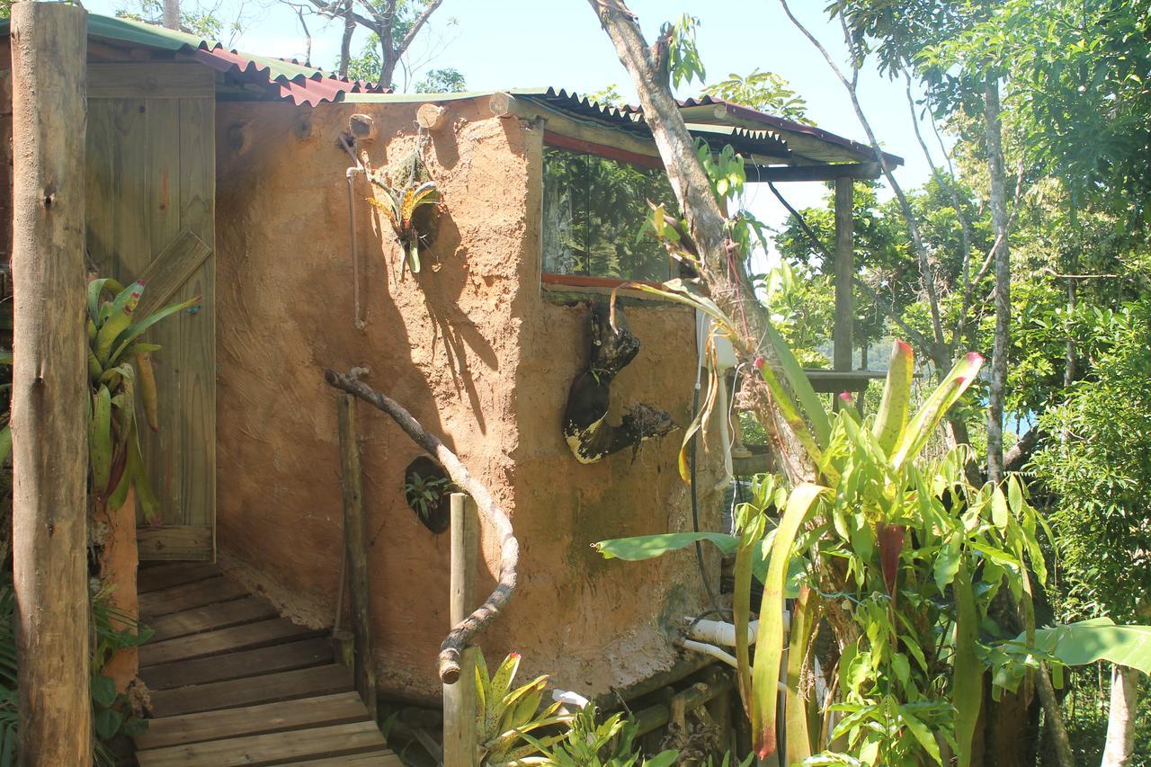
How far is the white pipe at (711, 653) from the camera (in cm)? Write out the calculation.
Edge pixels: (677, 640), (737, 662)
Actual size ~ 37.4 cm
Apparent size = sqrt((737 - 677)**2 + (662 - 640)**2) = 64 px
Focal length ~ 970 px
Depth = focal length * actual size / apparent size = 970 * 37.4 / 64 = 566.8 cm
